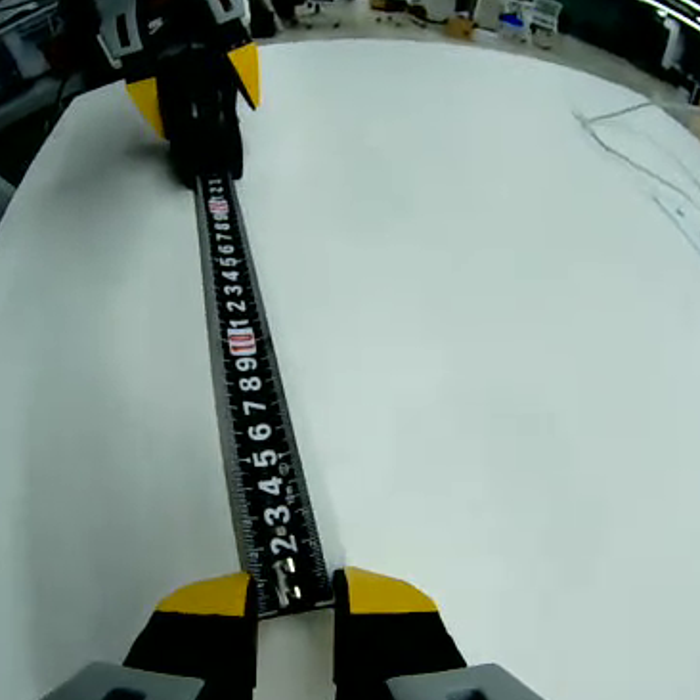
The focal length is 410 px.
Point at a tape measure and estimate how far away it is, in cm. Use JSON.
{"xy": [268, 498], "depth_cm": 12.7}
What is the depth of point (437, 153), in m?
0.231
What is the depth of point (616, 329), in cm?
16.2
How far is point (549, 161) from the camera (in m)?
0.233
